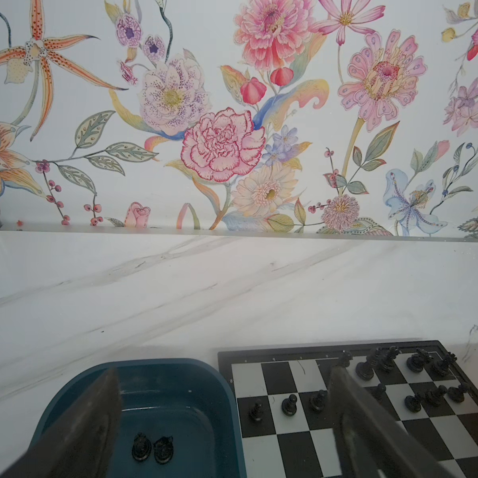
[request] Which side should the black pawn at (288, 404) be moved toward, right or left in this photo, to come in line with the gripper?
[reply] left
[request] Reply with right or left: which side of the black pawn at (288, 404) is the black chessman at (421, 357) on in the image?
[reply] right
